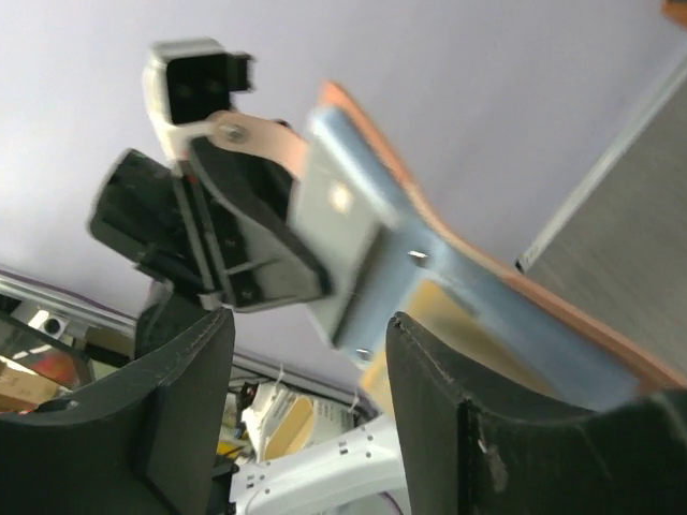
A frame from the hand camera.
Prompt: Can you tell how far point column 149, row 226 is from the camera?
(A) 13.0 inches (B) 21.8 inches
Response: (A)

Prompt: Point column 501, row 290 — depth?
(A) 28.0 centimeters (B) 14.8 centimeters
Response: (B)

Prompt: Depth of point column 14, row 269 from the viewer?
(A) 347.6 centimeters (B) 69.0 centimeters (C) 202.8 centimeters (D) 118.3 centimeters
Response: (B)

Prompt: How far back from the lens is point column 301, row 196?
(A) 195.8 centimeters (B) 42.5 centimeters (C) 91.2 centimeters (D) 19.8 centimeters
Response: (D)

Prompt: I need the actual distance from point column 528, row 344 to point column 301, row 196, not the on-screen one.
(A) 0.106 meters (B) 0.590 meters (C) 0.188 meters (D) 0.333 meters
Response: (A)

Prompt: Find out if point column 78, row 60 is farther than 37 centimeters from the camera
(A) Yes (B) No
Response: (A)

